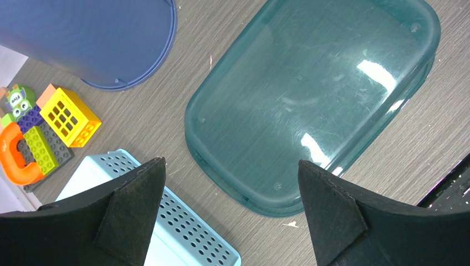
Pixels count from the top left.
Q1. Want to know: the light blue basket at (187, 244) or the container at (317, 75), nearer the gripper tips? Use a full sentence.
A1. Between the light blue basket and the container at (317, 75), the closer to the fingers is the light blue basket.

